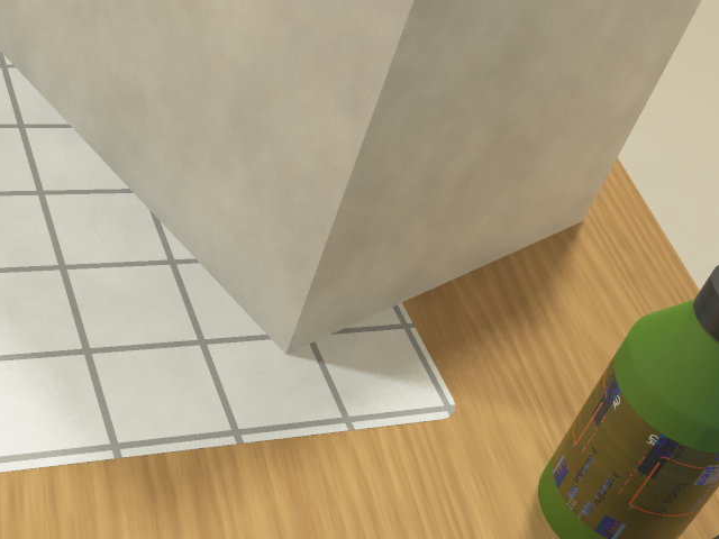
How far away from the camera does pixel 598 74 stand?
1.668 ft

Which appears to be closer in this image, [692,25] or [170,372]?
[170,372]

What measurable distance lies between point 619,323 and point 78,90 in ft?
0.872

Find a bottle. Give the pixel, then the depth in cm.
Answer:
(671, 412), 40.1 cm

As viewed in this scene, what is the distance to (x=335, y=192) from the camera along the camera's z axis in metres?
0.433

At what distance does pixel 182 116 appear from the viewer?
48.6 cm

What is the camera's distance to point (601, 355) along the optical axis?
0.539m

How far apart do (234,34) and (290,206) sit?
0.218 feet

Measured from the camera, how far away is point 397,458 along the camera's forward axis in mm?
460

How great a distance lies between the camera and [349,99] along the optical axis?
413mm

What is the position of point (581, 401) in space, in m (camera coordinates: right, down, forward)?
(0.093, 0.056, 0.513)

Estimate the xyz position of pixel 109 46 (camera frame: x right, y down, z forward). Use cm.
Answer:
(-10.5, -9.3, 50.8)

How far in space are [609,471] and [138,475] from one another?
0.164 metres

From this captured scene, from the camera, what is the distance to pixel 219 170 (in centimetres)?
47.8

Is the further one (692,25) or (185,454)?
(692,25)

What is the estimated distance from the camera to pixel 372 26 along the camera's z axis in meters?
0.395

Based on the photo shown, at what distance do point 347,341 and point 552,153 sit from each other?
12.3cm
